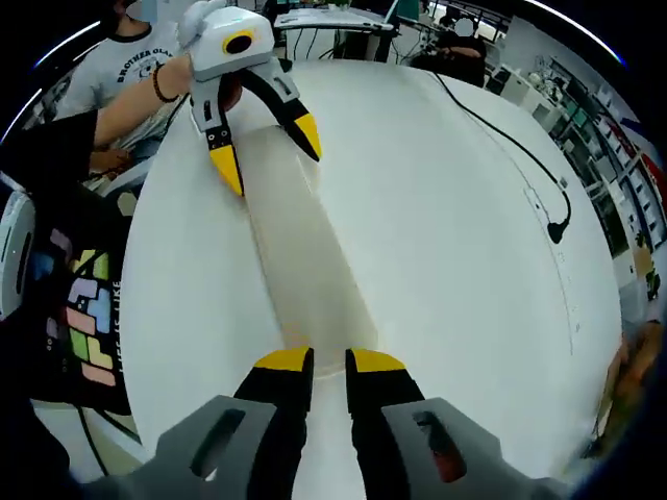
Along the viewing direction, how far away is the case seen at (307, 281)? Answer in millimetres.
160 millimetres

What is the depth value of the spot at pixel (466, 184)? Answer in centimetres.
23.1 centimetres

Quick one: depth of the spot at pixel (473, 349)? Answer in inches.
6.0 inches

